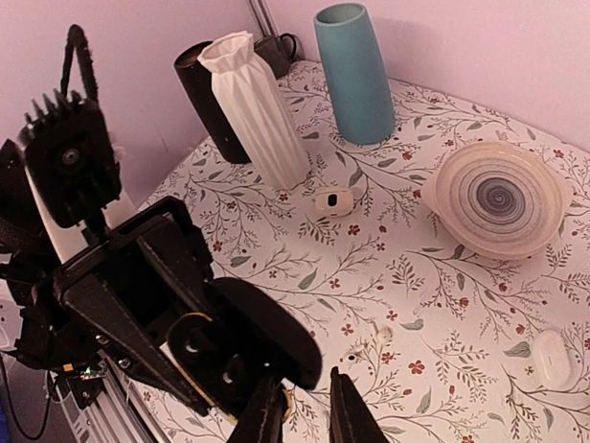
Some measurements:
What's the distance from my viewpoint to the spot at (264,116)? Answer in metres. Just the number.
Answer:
0.393
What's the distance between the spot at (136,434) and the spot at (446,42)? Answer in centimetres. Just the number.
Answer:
76.6
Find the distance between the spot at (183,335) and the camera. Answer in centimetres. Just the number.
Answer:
10.8
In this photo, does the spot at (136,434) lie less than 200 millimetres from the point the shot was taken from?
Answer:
No
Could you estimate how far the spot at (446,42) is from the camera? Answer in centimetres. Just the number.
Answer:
44.0
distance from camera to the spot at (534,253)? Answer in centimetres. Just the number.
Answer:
33.4
